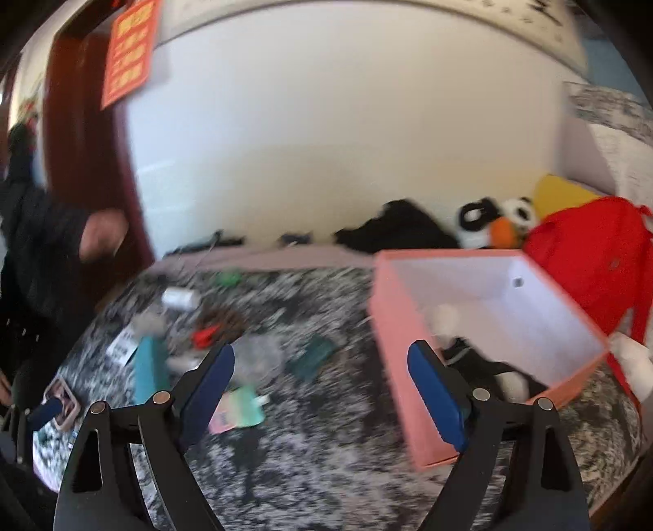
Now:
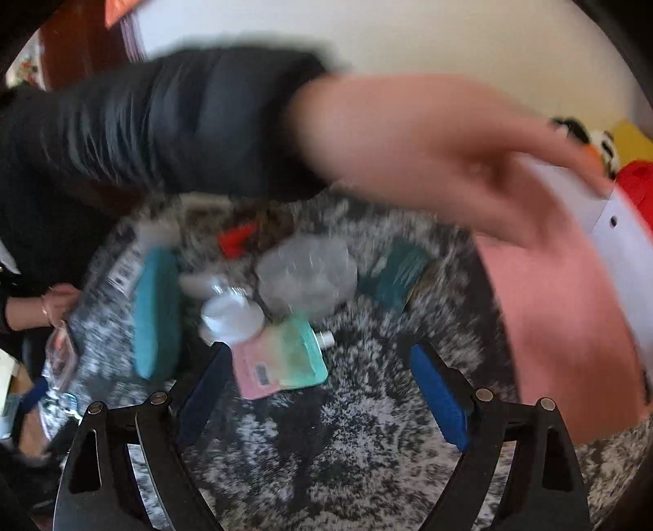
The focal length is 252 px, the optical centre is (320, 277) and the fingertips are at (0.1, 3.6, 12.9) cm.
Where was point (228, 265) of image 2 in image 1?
[199, 353]
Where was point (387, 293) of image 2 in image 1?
[304, 371]
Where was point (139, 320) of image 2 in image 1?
[141, 381]
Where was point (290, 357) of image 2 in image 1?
[241, 409]
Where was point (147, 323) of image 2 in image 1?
[148, 382]
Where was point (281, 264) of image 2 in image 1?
[236, 353]
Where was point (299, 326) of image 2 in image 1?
[247, 391]
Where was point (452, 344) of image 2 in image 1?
[348, 401]
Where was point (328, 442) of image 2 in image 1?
[264, 459]
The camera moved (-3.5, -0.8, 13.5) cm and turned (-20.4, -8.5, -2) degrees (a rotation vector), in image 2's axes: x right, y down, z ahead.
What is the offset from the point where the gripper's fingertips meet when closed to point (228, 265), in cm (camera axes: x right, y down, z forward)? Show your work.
Match in image 1: (199, 353)
Lens distortion: too large to triangulate
Depth by eye ~ 27.7 cm
Right of the camera ~ -10.7 cm
Down from the camera ~ -1.4 cm
From the fingertips = (right, down, depth) - fingertips = (-10.7, -1.4, 27.7) - (0.1, 3.6, 12.9) = (-10.8, -5.0, 14.8) cm
Between the fingers? no
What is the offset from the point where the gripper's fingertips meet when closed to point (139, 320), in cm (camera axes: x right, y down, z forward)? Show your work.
Match in image 1: (141, 381)
Lens distortion: too large to triangulate
Depth by eye ~ 20.0 cm
Right of the camera ~ -18.1 cm
Down from the camera ~ 4.3 cm
From the fingertips = (right, down, depth) - fingertips = (-18.1, 4.3, 20.0) - (0.1, 3.6, 12.9) = (-18.2, 0.7, 7.1) cm
Between the fingers? no
